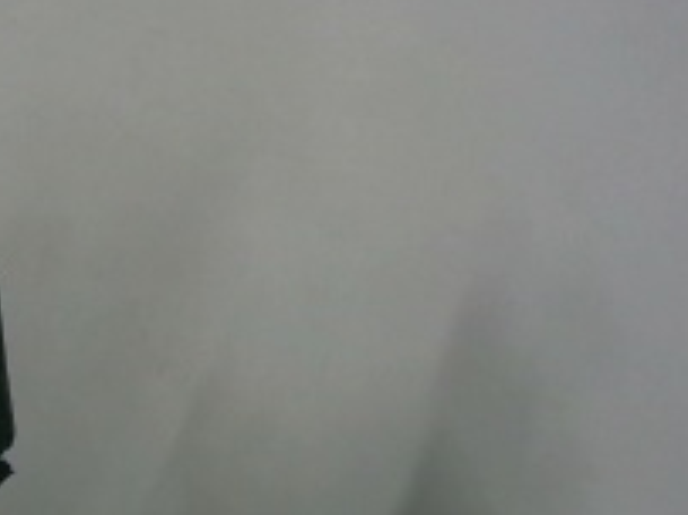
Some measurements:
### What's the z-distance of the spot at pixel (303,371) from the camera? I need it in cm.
14.5 cm

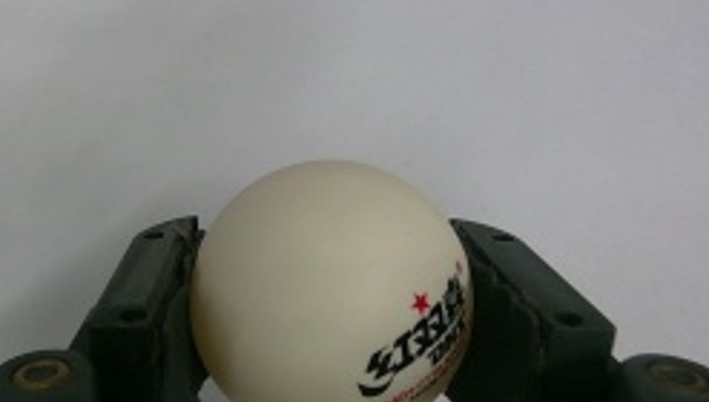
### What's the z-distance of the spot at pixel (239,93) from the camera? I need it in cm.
16.2 cm

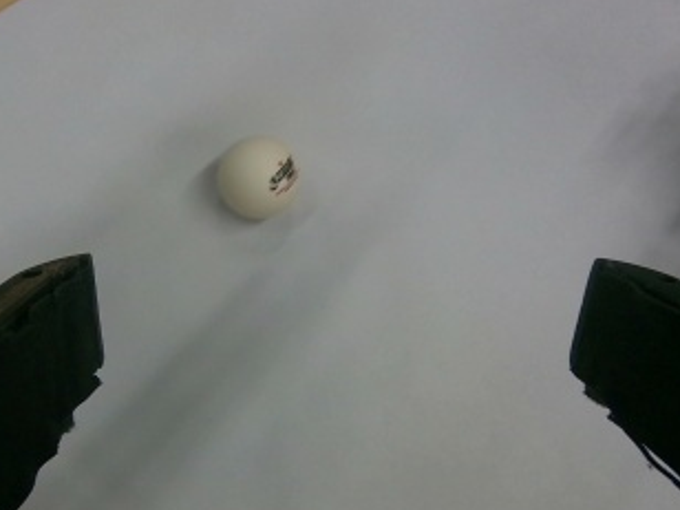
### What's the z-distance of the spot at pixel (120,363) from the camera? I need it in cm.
21.2 cm

